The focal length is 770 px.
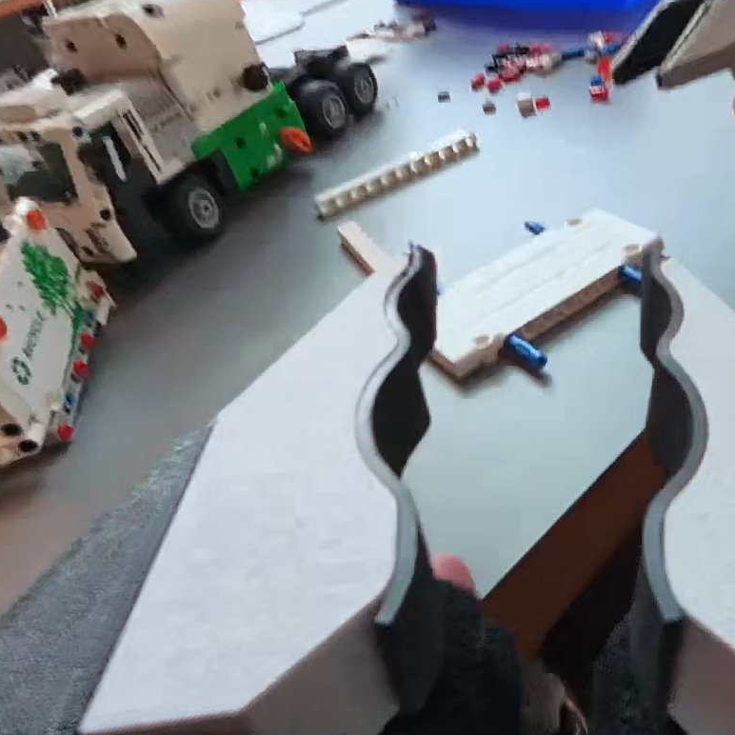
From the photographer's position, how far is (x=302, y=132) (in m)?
0.41

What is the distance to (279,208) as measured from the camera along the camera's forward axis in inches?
15.20

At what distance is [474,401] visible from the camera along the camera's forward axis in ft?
0.75

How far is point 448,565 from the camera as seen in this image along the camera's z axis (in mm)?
184

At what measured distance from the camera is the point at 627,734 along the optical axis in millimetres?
138

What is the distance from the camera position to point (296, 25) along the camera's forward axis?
2.228 ft

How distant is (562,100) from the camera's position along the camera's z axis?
387 millimetres

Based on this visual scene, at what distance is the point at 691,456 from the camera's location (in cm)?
8.4
